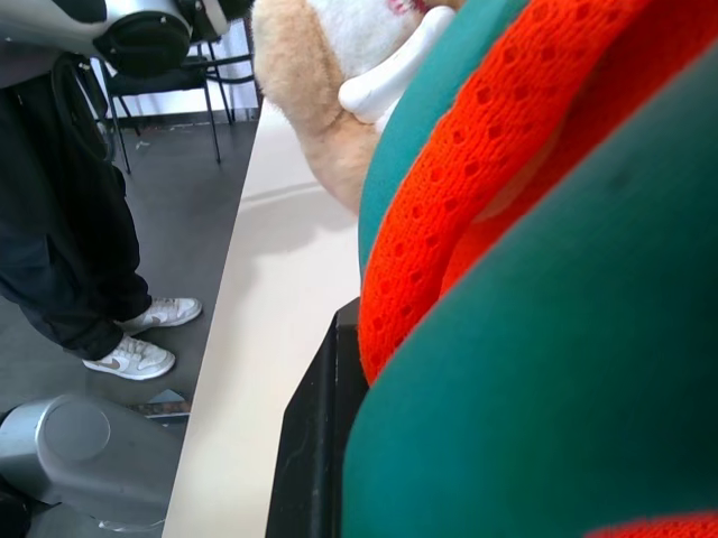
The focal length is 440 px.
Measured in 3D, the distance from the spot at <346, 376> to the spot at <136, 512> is forty-four centimetres.
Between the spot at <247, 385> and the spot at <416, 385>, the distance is twenty-five centimetres.
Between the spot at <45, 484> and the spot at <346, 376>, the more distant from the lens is the spot at <45, 484>.
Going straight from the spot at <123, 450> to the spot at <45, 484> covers six centimetres.
